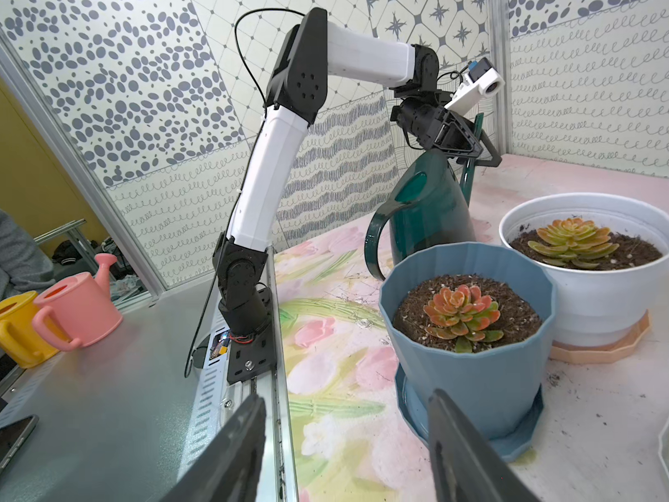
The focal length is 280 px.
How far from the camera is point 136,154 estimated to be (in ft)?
2.04

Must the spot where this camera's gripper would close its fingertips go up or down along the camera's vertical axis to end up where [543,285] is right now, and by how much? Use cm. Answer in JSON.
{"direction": "up", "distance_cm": 2.4}

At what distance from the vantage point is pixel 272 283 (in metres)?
0.61

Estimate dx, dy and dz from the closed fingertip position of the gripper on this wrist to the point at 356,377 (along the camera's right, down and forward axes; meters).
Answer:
(0.024, 0.097, 0.256)

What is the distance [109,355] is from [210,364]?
0.27 metres

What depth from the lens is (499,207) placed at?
56.6 centimetres

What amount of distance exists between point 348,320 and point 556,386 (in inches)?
10.21

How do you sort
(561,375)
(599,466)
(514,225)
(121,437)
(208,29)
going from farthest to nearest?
(208,29) → (121,437) → (514,225) → (561,375) → (599,466)

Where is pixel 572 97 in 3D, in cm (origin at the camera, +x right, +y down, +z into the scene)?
(52.6, -31.6, 59.7)

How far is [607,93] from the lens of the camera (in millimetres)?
533

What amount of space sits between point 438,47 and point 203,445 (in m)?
0.87

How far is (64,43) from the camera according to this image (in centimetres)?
53.2

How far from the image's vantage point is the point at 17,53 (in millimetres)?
523

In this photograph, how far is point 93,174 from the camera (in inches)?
24.29

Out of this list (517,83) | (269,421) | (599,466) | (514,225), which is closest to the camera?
(599,466)

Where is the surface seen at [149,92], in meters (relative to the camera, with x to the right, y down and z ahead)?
(-0.381, -0.304, 0.583)

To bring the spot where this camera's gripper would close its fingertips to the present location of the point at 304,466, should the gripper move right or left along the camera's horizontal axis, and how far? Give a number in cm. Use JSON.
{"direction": "left", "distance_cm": 3.4}

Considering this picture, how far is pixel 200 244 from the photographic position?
2.370 feet

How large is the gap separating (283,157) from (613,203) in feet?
1.28

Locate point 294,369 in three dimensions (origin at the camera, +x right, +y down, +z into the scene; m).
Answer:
(-0.054, 0.152, 0.394)

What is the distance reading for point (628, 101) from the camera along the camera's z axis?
50.8cm

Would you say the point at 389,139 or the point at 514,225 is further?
the point at 389,139

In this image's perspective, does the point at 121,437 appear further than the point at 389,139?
No

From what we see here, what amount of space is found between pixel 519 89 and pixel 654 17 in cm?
28.0

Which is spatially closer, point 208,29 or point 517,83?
point 208,29

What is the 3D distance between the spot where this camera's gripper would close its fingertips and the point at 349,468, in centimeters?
22.8

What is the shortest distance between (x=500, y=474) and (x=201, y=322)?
588mm
